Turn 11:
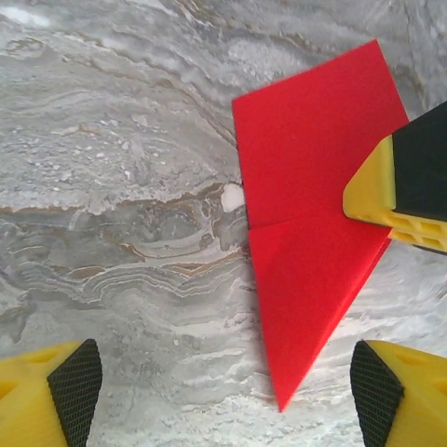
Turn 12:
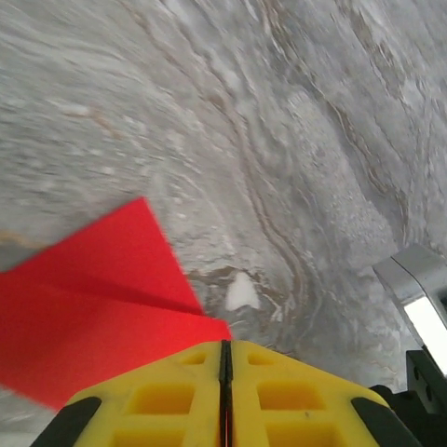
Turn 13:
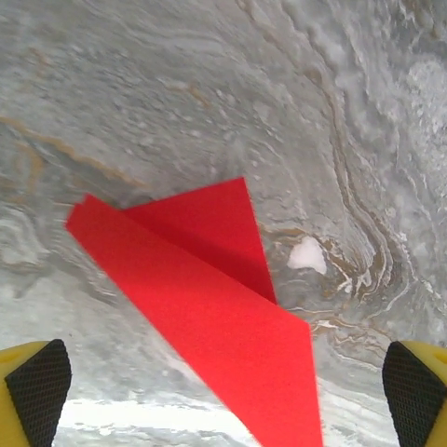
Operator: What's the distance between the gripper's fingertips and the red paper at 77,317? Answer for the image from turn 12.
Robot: 5.6 cm
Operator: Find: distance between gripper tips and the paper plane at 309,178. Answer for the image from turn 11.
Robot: 13.4 cm
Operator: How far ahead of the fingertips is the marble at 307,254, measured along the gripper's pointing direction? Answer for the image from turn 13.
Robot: 9.3 cm
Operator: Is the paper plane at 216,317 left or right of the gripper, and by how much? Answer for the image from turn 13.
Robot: 0.4 cm left
